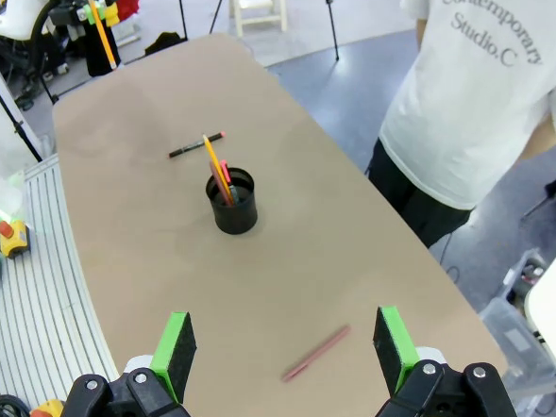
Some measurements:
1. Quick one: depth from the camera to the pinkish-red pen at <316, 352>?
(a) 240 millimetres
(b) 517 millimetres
b
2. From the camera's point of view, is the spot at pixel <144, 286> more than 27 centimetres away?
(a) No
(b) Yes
b
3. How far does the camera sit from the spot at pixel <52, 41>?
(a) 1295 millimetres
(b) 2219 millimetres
b
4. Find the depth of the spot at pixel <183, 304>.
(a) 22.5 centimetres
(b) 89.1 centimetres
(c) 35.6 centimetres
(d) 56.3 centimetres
d
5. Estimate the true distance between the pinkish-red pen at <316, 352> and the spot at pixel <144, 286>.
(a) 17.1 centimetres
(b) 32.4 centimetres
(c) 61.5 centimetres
b
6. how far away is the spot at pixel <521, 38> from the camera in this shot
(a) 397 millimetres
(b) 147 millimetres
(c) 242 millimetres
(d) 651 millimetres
a
